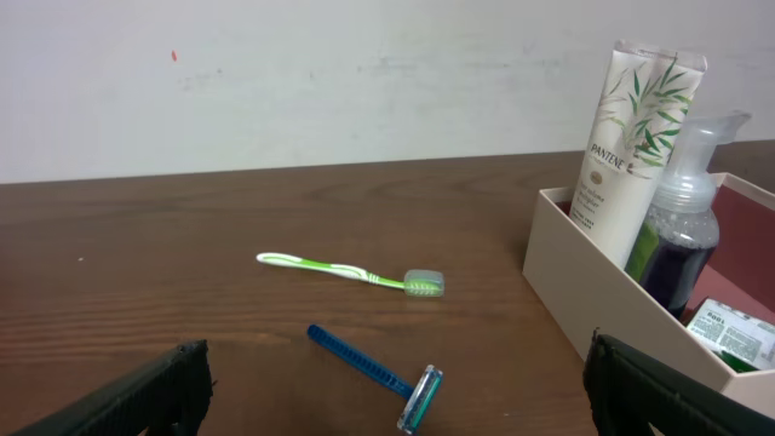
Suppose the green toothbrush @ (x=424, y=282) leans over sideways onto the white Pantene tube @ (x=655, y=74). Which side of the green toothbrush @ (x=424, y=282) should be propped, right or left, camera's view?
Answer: Right.
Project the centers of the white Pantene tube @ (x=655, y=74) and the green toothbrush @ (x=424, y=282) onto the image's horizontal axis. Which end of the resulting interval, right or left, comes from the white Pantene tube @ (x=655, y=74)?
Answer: Right.
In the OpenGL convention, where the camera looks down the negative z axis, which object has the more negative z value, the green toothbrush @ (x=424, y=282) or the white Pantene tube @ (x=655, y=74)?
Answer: The green toothbrush.
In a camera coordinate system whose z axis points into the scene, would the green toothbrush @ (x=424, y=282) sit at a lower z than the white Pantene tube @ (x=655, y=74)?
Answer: No.
